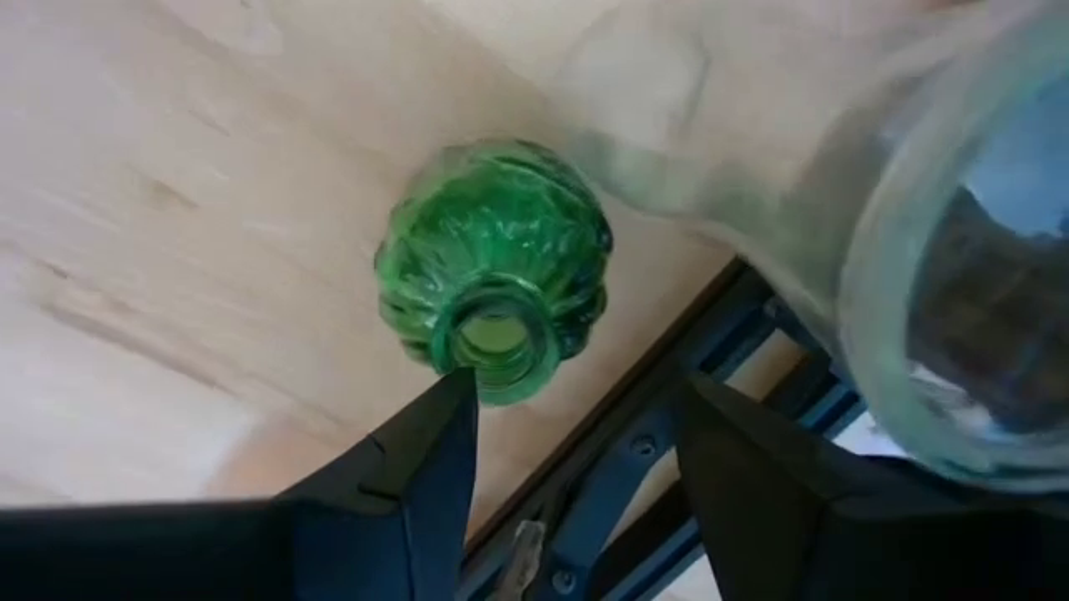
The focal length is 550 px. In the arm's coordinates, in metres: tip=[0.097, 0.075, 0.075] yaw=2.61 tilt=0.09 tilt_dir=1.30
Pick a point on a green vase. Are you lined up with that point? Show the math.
Green vase: pixel (495, 249)
Spot straight below the gripper: (574, 331)
Offset right in the image ≈ -0.019 m
Offset up in the image ≈ 0.021 m
Image right, in the arm's axes = (cos(yaw), sin(yaw)) = (cos(2.61), sin(2.61)) = (-0.862, 0.507)
Image up, in the arm's axes = (-sin(yaw), cos(yaw)) = (-0.507, -0.862)
Move = offset right × image right + offset up × image up = -0.019 × (-0.862, 0.507) + 0.021 × (-0.507, -0.862) = (0.006, -0.028) m
Goal = tip + move = (0.097, 0.075) + (0.006, -0.028) = (0.103, 0.047) m
Distance to move = √(0.006² + (-0.028)²) = 0.029 m
Lined up (within 0.02 m)? 0.029 ≥ 0.02, so no
